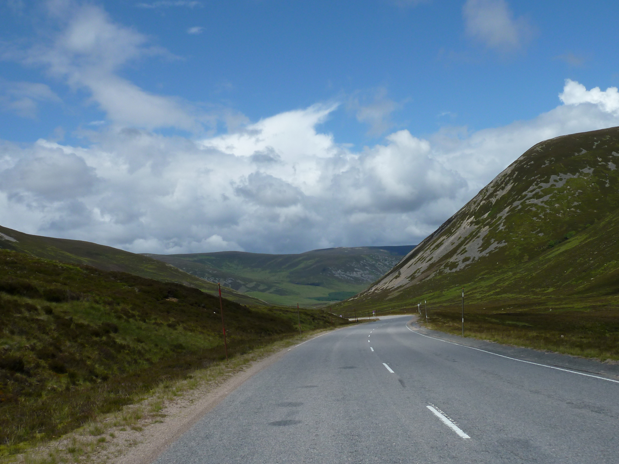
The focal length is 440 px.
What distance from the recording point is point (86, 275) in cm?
4013

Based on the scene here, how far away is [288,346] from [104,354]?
1391cm

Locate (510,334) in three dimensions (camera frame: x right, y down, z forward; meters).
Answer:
(14.55, 7.44, 31.01)

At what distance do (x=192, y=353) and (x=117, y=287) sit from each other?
15.5 m

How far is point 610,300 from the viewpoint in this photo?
68070mm

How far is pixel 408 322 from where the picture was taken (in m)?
66.8

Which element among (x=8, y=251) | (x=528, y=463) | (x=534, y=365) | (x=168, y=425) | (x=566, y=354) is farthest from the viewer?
(x=8, y=251)

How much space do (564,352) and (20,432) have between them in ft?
67.5

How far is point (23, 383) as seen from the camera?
16.1m

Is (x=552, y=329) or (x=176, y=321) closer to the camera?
(x=176, y=321)

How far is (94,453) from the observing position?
316 inches

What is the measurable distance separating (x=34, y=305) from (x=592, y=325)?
47283 mm

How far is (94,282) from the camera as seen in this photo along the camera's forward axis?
125 feet

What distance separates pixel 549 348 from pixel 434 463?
18.7 m

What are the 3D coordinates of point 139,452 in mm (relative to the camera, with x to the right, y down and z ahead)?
(-2932, 3840, 7887)

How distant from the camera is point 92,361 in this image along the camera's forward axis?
20.5m

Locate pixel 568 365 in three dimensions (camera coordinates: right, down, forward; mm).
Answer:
(9659, 4994, 15889)

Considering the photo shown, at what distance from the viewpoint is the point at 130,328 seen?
27847 millimetres

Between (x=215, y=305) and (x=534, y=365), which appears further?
(x=215, y=305)

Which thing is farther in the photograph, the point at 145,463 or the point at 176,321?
the point at 176,321

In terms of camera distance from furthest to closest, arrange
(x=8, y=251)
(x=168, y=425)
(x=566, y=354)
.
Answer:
(x=8, y=251), (x=566, y=354), (x=168, y=425)

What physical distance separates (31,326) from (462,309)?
35.9 metres

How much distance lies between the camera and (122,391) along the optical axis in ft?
48.6
